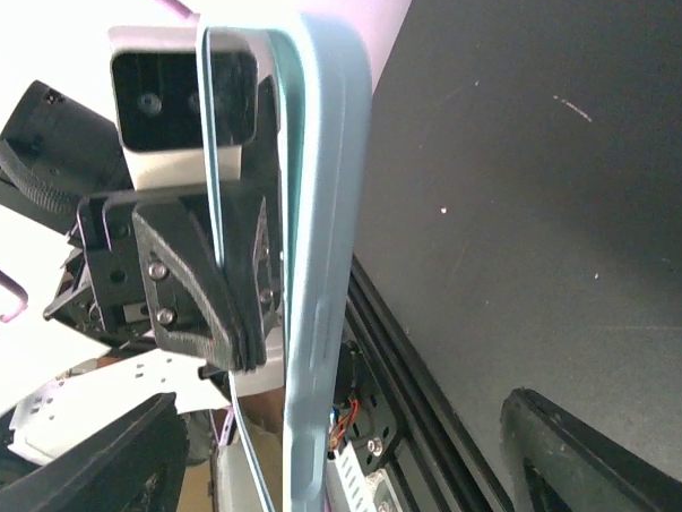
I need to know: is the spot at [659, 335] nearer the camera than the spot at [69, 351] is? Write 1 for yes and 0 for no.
1
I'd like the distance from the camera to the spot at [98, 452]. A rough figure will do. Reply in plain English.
The spot at [98, 452] is at a depth of 64mm.
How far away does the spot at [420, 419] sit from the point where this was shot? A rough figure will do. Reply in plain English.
The spot at [420, 419] appears at a camera distance of 357mm.
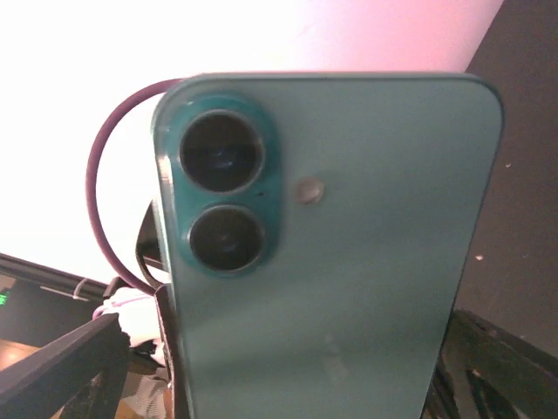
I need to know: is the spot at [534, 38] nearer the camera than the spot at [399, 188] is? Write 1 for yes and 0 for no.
0
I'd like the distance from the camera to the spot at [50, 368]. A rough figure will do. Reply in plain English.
The spot at [50, 368] is at a depth of 64mm.
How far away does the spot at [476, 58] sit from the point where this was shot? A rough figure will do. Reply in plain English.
The spot at [476, 58] appears at a camera distance of 528mm.
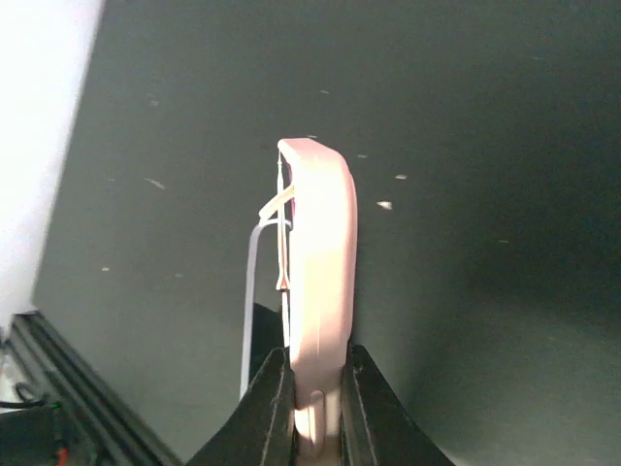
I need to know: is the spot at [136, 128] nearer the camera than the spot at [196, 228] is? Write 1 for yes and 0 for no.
0
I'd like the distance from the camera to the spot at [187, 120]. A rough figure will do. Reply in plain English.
The spot at [187, 120] is at a depth of 380mm.
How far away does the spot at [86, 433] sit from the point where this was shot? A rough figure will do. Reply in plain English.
The spot at [86, 433] appears at a camera distance of 391mm.
